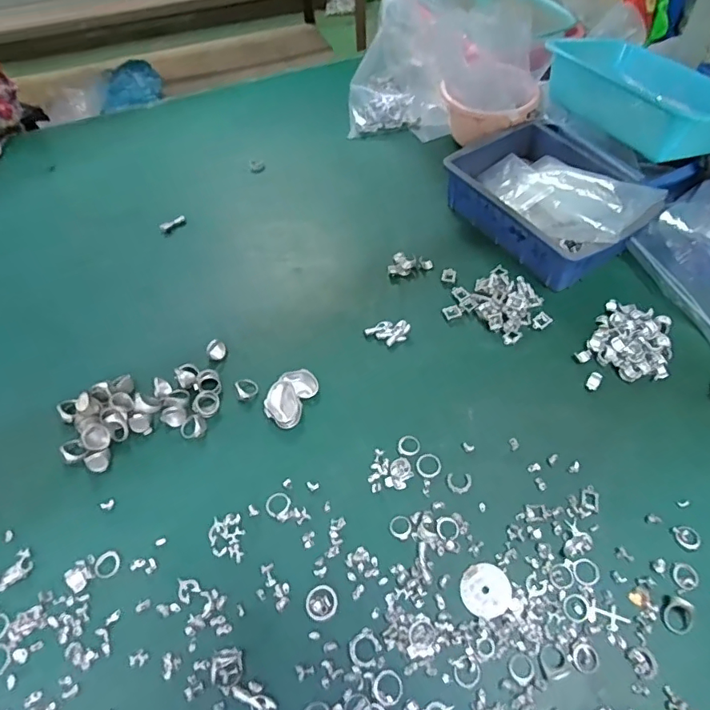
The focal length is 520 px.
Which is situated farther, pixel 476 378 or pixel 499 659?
pixel 476 378

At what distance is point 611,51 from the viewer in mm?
757

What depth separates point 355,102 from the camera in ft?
2.805

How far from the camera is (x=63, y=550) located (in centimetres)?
49.1

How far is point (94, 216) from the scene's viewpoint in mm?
752

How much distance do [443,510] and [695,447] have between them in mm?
273

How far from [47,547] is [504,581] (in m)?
0.409

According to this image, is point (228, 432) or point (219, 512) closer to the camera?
point (219, 512)

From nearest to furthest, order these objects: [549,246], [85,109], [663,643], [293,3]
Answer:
[663,643] < [549,246] < [85,109] < [293,3]

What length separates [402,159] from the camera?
0.803 metres

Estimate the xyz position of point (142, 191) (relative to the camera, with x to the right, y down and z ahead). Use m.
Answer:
(-0.311, -0.241, 0.778)

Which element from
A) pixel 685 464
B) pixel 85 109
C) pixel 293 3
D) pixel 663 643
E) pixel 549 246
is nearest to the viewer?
pixel 663 643

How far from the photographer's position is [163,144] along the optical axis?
0.842m

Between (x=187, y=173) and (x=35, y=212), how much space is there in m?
0.213

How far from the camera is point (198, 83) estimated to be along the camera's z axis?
2008 millimetres

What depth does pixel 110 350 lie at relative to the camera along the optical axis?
24.71 inches

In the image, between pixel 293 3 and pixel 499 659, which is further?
pixel 293 3

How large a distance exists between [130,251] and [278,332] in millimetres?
255

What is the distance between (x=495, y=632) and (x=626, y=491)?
184mm

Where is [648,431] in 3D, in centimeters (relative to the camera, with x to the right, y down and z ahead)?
(30.8, 8.0, 52.2)

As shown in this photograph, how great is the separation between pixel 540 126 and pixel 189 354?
22.72 inches

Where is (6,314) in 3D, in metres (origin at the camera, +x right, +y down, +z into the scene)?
(-0.417, -0.049, 0.654)

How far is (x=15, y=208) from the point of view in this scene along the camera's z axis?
2.501 ft
